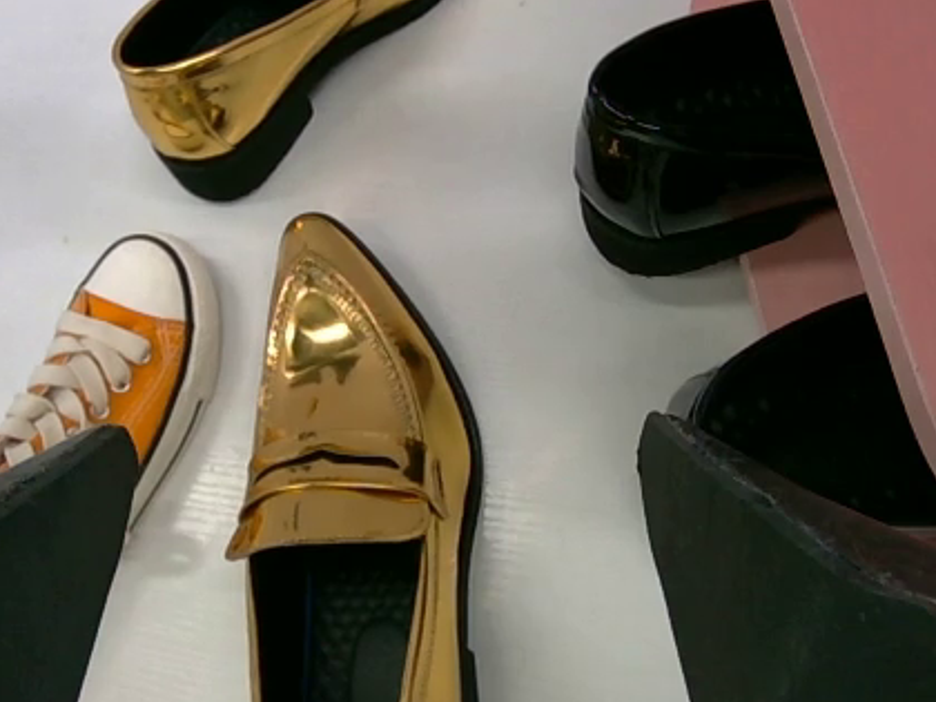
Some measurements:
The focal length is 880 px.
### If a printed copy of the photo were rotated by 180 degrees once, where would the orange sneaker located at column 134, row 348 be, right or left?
right

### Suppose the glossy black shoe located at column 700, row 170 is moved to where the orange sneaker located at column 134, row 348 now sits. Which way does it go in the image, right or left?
left

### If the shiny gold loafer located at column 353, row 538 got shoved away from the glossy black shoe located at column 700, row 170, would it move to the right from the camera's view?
no

